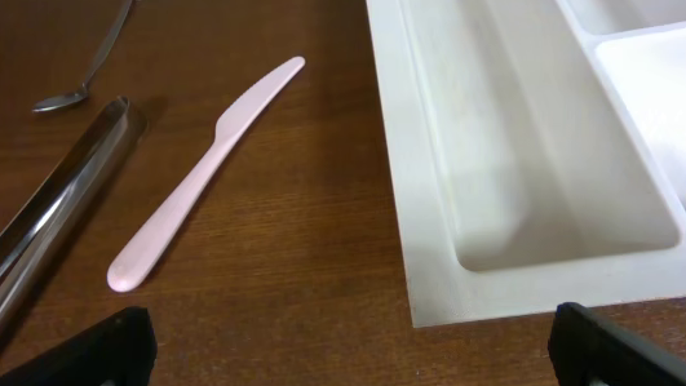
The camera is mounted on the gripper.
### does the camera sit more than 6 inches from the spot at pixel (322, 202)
Yes

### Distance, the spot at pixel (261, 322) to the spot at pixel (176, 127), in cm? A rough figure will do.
Estimated: 14 centimetres.

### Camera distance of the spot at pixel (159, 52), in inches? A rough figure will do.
12 inches from the camera.

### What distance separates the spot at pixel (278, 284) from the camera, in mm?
Depth: 205 millimetres.

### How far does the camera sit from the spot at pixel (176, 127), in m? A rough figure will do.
Roughly 0.27 metres.

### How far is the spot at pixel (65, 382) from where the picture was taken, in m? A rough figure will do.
The depth is 0.07 metres.

